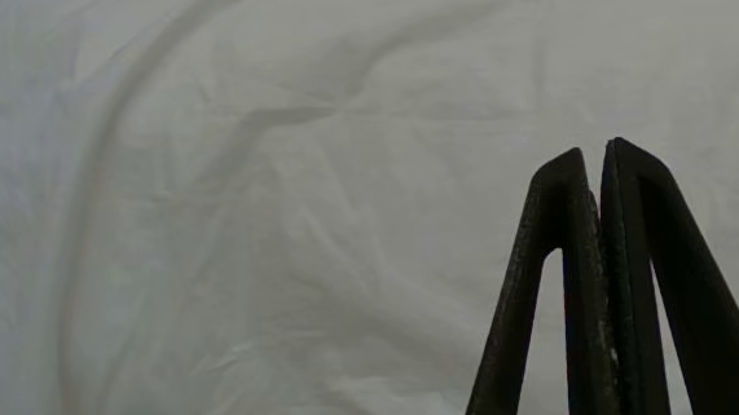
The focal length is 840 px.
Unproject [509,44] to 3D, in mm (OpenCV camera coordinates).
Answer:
(76, -88, 448)

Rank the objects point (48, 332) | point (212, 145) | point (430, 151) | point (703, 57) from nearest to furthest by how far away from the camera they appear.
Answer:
point (703, 57), point (430, 151), point (212, 145), point (48, 332)

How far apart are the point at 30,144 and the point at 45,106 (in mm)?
23

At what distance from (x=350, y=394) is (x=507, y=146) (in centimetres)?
17.6

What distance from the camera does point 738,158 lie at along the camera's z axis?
0.401 metres

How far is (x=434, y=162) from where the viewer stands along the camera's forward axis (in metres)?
0.454

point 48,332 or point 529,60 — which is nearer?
point 529,60

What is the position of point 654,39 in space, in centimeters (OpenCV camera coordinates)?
(15.0, -8.9, 42.6)

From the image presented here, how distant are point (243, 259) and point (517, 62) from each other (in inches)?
7.60

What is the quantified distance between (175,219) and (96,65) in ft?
0.329

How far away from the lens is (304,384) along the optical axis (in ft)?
1.711

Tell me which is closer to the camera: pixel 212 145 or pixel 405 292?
pixel 405 292

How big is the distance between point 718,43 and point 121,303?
374mm

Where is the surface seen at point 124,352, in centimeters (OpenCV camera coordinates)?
(-14.3, 8.7, 54.0)

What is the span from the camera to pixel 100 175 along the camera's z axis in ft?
1.698

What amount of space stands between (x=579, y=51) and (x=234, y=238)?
0.222 m

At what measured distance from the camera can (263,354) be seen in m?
0.529

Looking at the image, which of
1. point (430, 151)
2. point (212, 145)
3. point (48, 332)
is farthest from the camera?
point (48, 332)

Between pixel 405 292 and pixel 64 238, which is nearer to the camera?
pixel 405 292

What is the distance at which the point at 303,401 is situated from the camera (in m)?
0.530

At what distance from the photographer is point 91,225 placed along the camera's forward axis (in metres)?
0.525

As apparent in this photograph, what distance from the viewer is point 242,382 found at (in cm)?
53.9

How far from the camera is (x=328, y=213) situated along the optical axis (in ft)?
1.565
